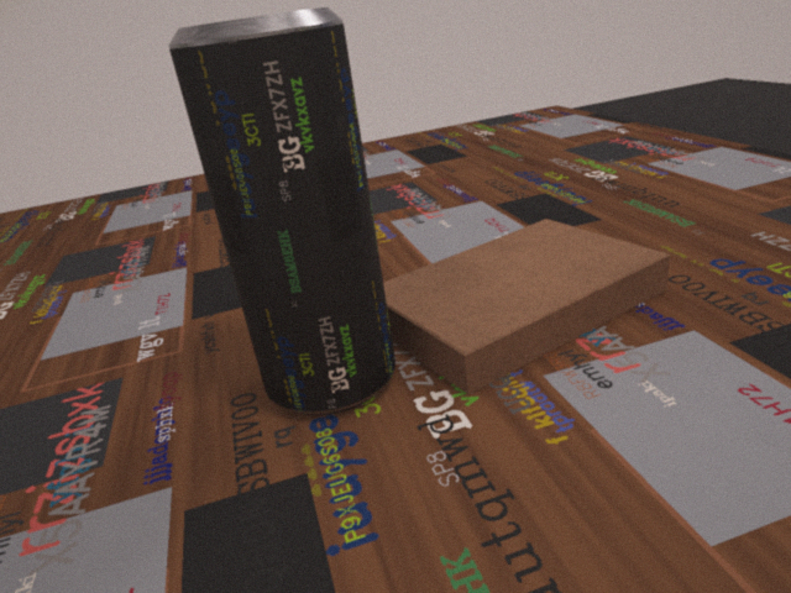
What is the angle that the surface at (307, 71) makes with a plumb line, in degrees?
0 degrees.
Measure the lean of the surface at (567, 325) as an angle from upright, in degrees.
0 degrees.
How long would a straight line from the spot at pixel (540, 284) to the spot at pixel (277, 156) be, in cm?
13 centimetres.
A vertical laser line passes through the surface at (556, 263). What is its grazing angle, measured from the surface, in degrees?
90 degrees.
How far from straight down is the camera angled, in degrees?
63 degrees.
